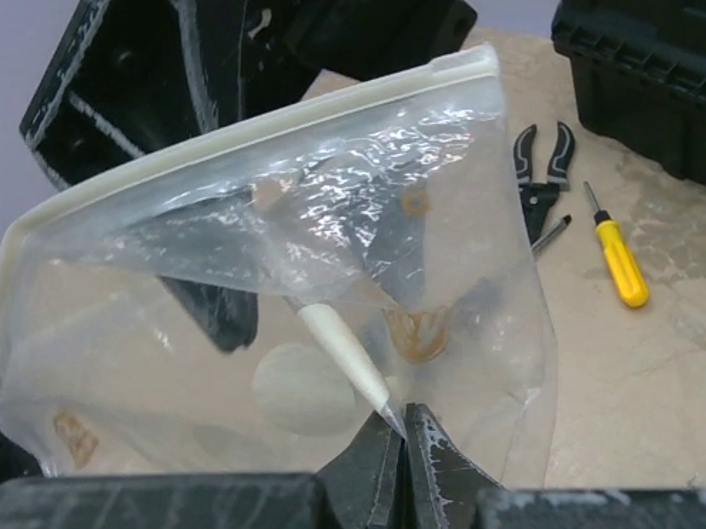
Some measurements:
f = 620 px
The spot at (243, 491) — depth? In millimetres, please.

The depth is 35 mm.

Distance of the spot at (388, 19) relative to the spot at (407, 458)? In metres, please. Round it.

Just about 0.17 m.

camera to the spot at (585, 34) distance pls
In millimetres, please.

It's about 500 mm away.

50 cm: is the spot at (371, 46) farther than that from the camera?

no

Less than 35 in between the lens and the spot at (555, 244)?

yes

